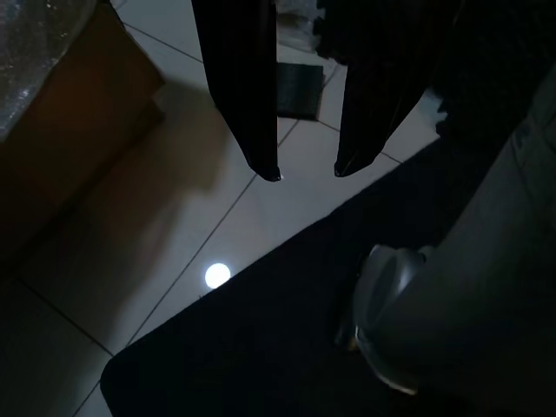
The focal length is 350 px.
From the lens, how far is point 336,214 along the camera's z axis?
0.584 meters

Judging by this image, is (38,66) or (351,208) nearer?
(38,66)

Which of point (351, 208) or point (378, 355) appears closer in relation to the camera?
point (378, 355)

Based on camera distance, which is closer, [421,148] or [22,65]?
[22,65]

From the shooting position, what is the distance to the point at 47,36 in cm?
39.3

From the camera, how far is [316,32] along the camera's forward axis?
710mm

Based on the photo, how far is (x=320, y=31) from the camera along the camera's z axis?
27.85 inches

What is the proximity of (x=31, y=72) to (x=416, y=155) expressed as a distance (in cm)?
56.9

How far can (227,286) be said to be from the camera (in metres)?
0.569

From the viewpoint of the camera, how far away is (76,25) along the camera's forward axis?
412mm

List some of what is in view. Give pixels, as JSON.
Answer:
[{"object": "brown box", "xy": [69, 112]}]

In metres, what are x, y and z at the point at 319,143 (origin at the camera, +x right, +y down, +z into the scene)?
(0.077, -0.128, 0.639)

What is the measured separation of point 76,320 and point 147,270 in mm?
144

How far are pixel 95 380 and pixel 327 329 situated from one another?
384mm

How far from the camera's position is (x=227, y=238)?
0.606 m

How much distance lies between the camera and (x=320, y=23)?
0.713 m

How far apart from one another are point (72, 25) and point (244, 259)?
401 mm

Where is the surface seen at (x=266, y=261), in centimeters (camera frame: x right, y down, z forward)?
(-1.9, 8.1, 57.2)
